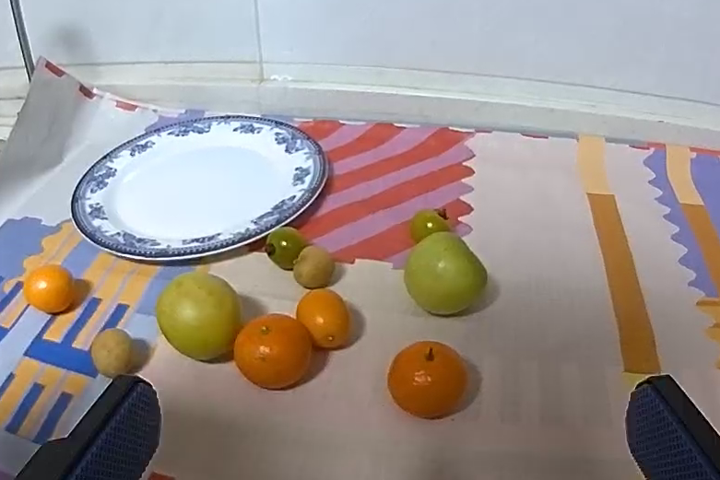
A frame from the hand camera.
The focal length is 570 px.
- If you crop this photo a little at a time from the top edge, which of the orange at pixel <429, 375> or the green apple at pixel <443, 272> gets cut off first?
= the green apple
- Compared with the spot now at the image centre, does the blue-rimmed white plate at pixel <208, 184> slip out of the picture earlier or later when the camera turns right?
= earlier
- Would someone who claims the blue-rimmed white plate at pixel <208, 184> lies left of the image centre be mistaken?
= no
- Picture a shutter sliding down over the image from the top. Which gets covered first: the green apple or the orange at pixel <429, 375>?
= the green apple
